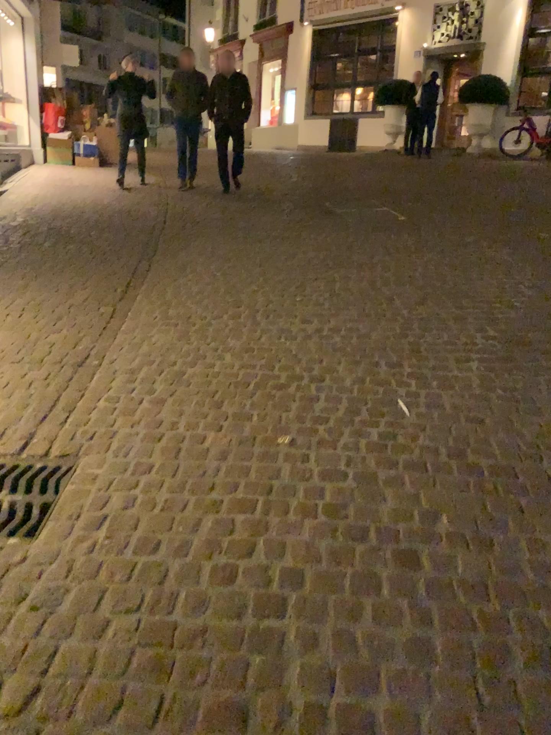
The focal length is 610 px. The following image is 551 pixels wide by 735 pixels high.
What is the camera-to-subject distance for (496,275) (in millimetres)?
4711

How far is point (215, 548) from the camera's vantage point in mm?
1962

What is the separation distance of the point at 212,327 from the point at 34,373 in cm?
110

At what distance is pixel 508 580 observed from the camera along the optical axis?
5.98 feet

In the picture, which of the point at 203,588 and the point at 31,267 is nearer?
the point at 203,588

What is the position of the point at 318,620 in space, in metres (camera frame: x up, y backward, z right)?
(-0.72, -1.69, 0.12)

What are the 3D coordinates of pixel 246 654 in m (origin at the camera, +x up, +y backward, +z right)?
(-0.77, -1.58, -0.07)

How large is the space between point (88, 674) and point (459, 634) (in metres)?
0.97

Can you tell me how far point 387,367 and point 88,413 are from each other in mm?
1533

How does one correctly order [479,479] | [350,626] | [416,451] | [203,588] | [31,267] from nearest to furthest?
1. [350,626]
2. [203,588]
3. [479,479]
4. [416,451]
5. [31,267]

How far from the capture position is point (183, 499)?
2.21m

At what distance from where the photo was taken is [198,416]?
9.04 feet

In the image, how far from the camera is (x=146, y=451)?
251cm

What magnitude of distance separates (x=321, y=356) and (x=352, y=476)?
114 cm

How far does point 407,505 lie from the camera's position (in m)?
2.16

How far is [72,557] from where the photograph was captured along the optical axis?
1.94 meters

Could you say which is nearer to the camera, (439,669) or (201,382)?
(439,669)

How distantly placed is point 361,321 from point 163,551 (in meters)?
2.28

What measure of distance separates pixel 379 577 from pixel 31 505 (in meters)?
1.27

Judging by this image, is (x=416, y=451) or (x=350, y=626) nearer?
(x=350, y=626)

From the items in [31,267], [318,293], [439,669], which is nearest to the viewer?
[439,669]

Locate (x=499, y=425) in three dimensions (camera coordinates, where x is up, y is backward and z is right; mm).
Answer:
(-287, -2674, 988)

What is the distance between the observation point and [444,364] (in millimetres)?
3283
